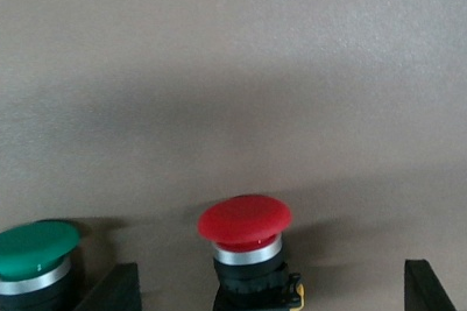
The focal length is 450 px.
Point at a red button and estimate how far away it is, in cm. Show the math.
Position in the image: (243, 223)
Opposite edges: (200, 234), (290, 212)
Size in the image = sqrt((290 - 200)**2 + (234 - 212)**2) = 93 px
Actual size ~ 3.7 cm
Distance from the camera = focal length * actual size / size in the image = 450 * 3.7 / 93 = 17.9 cm
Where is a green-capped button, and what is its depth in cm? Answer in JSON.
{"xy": [28, 249], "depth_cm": 18.3}
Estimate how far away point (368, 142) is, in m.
0.203
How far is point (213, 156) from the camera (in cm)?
20.4
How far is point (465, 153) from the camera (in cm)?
20.4
